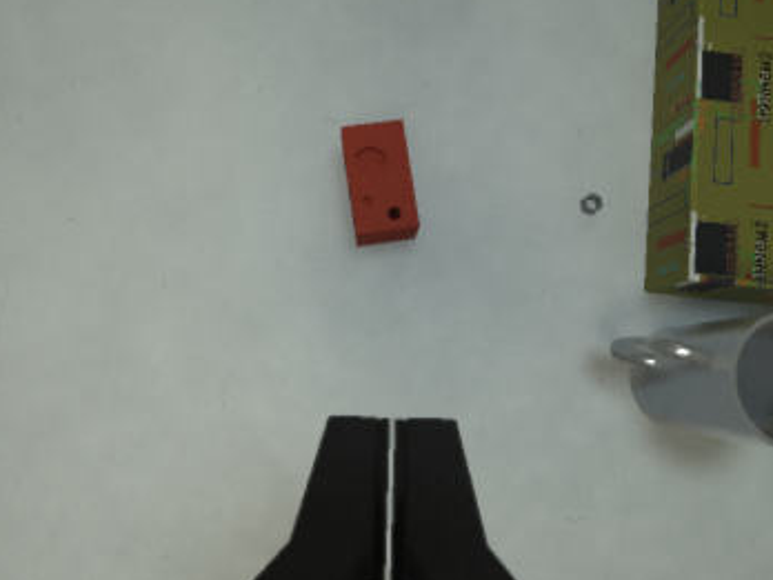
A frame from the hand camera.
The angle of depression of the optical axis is 82 degrees.
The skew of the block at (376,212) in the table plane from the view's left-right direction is 81 degrees.
